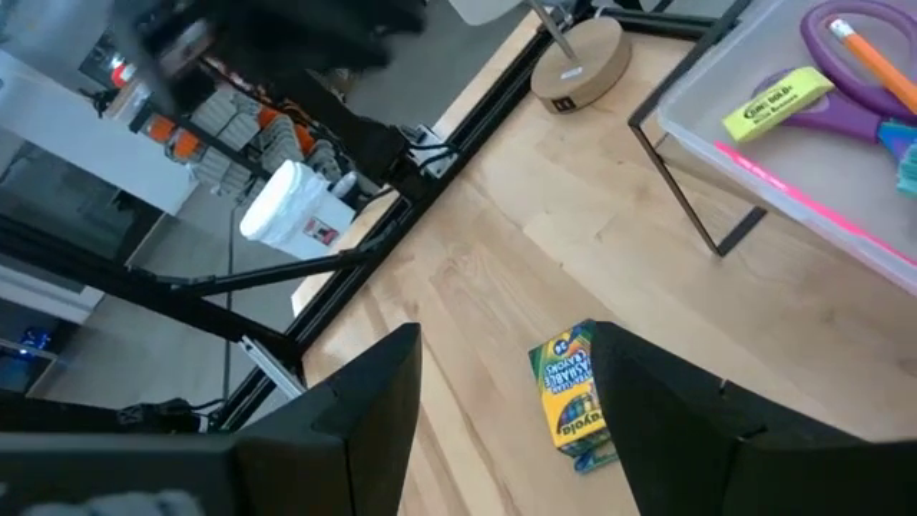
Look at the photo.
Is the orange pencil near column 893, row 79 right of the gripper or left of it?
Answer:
Right.
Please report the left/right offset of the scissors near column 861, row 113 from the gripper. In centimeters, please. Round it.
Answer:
Right by 19 centimeters.
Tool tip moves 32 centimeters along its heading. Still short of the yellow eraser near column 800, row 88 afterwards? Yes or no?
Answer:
No.
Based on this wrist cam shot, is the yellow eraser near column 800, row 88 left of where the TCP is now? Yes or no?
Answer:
No.
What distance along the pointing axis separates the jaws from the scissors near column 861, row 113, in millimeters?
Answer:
141 millimeters.
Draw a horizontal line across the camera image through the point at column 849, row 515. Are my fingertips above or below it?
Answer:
Above.
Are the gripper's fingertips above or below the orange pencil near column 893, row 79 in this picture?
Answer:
Below.
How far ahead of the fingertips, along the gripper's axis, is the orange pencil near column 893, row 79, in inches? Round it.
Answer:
5 inches.
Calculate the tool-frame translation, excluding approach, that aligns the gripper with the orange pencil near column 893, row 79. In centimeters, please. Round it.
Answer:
Right by 19 centimeters, up by 6 centimeters.
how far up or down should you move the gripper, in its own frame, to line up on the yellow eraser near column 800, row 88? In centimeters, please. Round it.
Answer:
Up by 6 centimeters.
